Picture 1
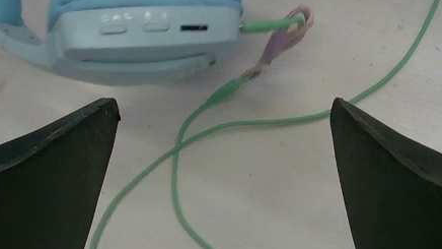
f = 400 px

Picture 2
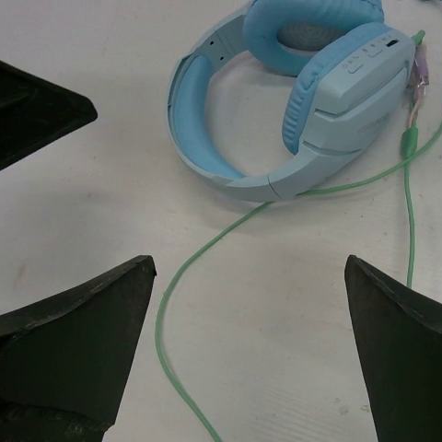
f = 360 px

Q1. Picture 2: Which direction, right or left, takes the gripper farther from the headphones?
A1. left

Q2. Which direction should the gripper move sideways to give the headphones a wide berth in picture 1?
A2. right

